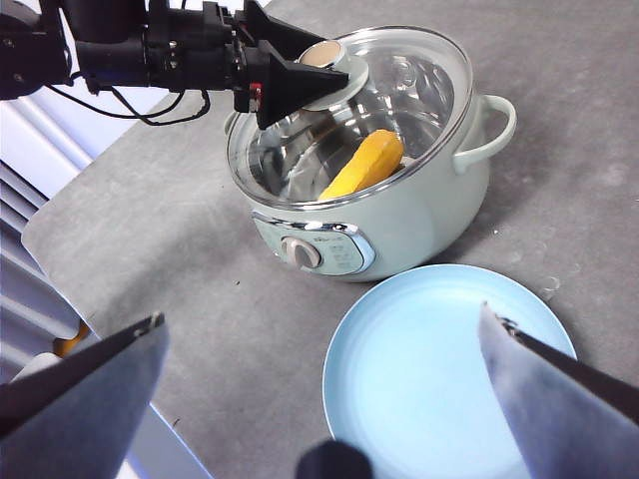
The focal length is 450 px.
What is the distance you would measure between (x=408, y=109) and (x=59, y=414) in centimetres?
46.8

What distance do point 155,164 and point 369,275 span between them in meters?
0.483

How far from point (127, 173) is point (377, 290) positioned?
532 millimetres

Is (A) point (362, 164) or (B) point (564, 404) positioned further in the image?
(A) point (362, 164)

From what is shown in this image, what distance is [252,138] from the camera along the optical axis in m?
0.469

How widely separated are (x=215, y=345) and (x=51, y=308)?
1376mm

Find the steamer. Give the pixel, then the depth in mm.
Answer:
(398, 215), 367 mm

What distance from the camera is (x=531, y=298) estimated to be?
36.9 centimetres

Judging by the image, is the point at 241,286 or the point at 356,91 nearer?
the point at 356,91

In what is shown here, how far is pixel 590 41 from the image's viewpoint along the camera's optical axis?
0.548 metres

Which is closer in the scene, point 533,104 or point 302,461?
point 302,461

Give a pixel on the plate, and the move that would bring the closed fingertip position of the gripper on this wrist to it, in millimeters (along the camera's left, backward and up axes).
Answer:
(449, 369), offset (-100, -251, -80)

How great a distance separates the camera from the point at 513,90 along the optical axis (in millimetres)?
547

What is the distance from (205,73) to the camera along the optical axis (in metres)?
0.351

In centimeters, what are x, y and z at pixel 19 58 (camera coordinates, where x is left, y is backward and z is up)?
(21.2, -30.9, 12.4)

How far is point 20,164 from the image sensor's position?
1313 mm

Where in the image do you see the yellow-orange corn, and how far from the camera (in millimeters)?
(363, 166), 441 millimeters

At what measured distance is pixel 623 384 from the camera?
7.3cm

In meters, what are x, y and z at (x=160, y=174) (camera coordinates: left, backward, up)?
(0.267, -0.720, 0.102)

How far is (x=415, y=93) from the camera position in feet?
1.541
